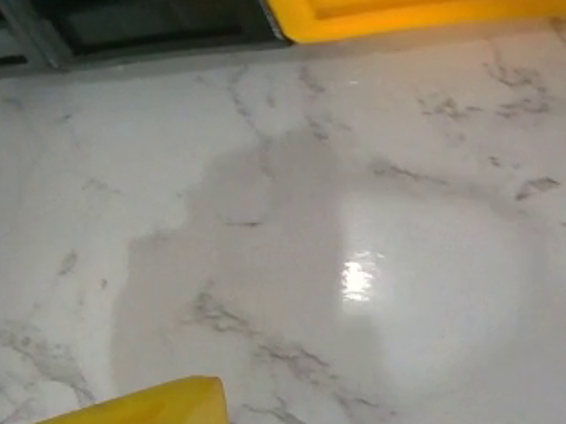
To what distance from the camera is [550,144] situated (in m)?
0.22

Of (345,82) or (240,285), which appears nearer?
(345,82)

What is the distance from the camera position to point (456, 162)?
242 mm

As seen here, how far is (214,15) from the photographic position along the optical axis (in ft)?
0.86

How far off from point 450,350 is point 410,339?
1.5 centimetres

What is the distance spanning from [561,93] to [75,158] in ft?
0.77

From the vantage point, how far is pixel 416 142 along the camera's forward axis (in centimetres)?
25.2

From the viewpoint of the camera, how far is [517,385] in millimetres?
224

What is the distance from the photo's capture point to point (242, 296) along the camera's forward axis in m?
0.29

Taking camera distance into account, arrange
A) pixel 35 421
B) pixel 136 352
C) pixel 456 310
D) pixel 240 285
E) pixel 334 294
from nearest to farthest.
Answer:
pixel 456 310 < pixel 334 294 < pixel 240 285 < pixel 136 352 < pixel 35 421

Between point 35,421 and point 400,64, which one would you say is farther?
point 35,421

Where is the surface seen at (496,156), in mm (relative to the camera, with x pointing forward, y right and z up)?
(233, 72, 18)

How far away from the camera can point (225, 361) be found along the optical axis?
29.5cm

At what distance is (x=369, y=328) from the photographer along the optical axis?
0.847 feet

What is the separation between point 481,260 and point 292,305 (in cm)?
7.8

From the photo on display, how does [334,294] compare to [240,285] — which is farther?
[240,285]

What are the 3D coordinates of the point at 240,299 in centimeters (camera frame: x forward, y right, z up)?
(29.3, -1.6, -3.4)

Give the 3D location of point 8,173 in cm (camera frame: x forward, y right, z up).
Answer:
(38.9, -13.8, 2.1)

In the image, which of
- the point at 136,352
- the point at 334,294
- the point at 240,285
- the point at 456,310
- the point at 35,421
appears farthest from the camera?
the point at 35,421

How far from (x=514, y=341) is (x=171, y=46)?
0.548ft

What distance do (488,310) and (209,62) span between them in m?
0.16

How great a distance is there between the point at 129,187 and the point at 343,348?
13.1 cm

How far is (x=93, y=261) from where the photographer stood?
346 millimetres
